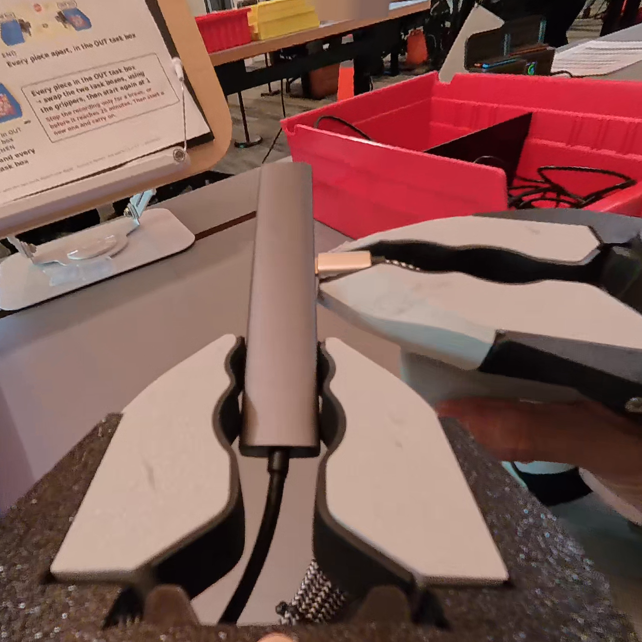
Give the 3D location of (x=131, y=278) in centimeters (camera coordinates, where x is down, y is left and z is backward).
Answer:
(-4.3, 20.8, -44.4)

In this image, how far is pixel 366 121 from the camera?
52.4 cm

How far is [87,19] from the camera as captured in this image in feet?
1.27

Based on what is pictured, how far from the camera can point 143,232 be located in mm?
534

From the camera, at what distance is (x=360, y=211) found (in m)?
0.42

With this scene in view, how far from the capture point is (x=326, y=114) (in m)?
0.49

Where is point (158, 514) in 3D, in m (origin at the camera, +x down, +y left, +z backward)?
(0.033, 0.028, -0.064)

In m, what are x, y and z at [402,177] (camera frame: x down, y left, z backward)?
(-0.106, -0.059, -0.346)

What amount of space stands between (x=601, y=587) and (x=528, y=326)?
2.78 inches

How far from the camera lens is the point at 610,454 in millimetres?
139

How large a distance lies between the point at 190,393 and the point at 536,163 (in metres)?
0.48

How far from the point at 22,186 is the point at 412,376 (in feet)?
1.21

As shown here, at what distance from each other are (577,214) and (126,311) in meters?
0.36

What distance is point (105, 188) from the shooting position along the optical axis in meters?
0.37

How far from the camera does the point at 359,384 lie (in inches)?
4.03

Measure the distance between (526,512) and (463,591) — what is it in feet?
0.07

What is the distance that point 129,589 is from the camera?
5.4 cm
